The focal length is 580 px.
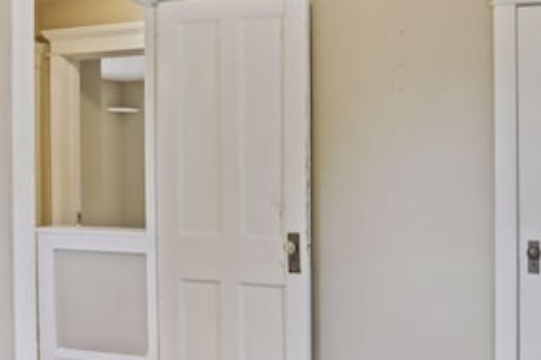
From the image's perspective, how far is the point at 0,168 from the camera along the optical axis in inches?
89.9

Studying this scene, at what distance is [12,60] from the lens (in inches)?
91.0

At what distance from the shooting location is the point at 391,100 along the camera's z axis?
2.64m

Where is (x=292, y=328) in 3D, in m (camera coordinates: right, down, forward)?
(0.12, 0.69, 2.74)

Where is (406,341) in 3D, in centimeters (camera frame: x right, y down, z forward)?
(64, 75, 264)

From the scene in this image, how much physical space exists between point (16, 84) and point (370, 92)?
4.61 feet

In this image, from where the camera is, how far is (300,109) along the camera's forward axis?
269 cm

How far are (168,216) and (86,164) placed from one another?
130cm

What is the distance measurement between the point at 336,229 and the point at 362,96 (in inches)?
25.4

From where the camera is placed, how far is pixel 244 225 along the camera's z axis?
9.32ft

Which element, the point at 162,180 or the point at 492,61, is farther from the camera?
the point at 162,180

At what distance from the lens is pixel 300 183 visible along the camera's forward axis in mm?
2702

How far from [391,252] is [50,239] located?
2.03 metres

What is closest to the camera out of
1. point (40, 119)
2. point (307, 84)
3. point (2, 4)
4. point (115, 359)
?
point (2, 4)

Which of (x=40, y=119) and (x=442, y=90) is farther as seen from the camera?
(x=40, y=119)

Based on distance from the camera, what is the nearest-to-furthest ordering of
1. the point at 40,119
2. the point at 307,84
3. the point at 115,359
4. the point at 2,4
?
1. the point at 2,4
2. the point at 307,84
3. the point at 115,359
4. the point at 40,119

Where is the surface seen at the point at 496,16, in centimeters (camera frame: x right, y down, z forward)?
(98, -71, 239)

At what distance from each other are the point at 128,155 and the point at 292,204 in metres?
1.75

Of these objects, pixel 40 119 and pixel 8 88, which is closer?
pixel 8 88

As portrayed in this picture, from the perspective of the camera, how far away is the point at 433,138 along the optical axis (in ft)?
8.42

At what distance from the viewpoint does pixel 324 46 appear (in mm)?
2786

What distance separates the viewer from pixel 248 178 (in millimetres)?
2823

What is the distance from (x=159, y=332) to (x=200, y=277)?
389 mm
